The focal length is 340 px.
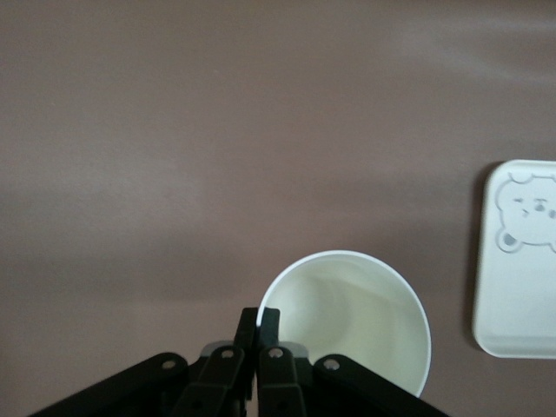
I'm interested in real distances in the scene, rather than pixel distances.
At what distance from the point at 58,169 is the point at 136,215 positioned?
9.6 cm

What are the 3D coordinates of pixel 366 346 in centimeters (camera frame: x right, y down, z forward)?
(4.8, 7.6, 19.0)

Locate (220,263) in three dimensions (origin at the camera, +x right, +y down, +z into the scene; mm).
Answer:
(-66, 56, 370)

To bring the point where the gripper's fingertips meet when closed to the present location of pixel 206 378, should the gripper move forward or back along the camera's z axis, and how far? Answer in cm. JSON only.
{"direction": "back", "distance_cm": 6.5}

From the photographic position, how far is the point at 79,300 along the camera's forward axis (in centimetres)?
36.8

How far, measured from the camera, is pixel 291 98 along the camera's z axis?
36.0cm

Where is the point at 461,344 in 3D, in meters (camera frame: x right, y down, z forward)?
(0.209, 0.152, 0.385)

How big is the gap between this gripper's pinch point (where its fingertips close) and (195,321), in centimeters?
23.3

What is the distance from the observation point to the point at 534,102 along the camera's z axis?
0.368 meters

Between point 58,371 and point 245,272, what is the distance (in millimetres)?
237

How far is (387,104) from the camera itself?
364mm

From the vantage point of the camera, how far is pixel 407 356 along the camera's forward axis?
163 millimetres

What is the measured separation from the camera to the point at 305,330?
21.3cm

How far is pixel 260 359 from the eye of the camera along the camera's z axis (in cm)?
11.5

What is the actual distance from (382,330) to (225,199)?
231 millimetres

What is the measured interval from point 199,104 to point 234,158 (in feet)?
0.224

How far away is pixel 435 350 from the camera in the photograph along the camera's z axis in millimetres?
384

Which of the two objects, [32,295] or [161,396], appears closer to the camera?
[161,396]

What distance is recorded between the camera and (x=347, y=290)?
0.201m

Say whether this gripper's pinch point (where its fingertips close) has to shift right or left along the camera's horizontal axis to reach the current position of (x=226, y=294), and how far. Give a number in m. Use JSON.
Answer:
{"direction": "left", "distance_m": 0.050}

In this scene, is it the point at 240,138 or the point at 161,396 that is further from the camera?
the point at 240,138

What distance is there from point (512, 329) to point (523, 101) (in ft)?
0.841

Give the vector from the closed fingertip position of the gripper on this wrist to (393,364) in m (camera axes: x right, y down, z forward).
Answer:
(0.067, 0.015, 0.006)

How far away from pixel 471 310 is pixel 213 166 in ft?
1.094
